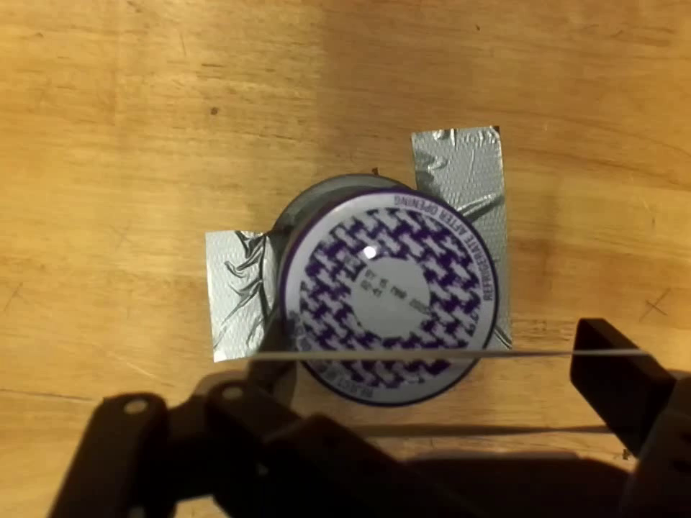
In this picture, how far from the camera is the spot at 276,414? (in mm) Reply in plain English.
From the lens, the spot at 276,414 is about 105 millimeters away.
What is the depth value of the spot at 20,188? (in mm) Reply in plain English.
The estimated depth of the spot at 20,188 from the camera is 281 millimeters.
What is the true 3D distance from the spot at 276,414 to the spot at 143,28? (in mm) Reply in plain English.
The straight-line distance between the spot at 276,414 and the spot at 143,28 is 250 millimeters.
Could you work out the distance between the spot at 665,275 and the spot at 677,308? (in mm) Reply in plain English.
The direct distance between the spot at 665,275 and the spot at 677,308 works out to 20 millimeters.
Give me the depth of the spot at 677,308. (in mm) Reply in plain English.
The distance between the lens and the spot at 677,308 is 300 millimeters.
